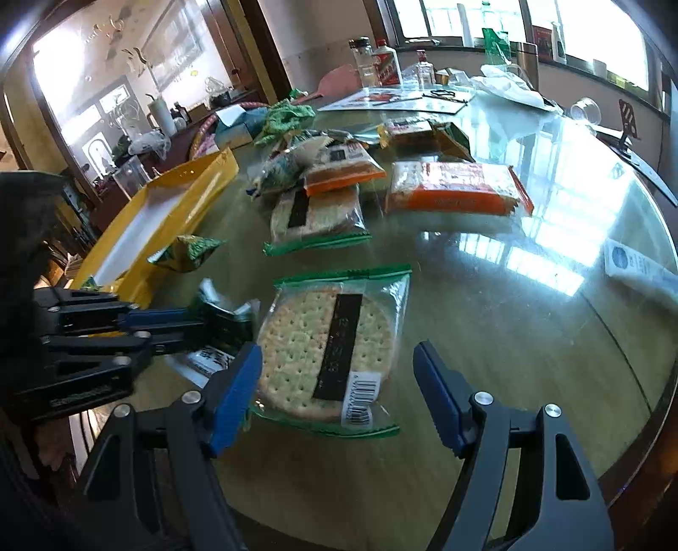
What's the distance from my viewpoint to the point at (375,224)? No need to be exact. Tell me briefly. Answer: The estimated depth of the point at (375,224) from the camera is 24 cm.
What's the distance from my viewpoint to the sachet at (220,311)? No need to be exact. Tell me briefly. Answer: The estimated depth of the sachet at (220,311) from the camera is 15 cm.
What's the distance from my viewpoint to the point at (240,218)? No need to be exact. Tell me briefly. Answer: The estimated depth of the point at (240,218) from the camera is 31 cm.
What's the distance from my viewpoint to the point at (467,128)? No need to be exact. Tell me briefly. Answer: The estimated depth of the point at (467,128) from the camera is 31 cm.
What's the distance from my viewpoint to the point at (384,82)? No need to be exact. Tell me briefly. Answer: The estimated depth of the point at (384,82) from the camera is 65 cm.
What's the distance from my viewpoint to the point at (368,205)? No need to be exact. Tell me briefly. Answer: The estimated depth of the point at (368,205) from the camera is 26 cm.
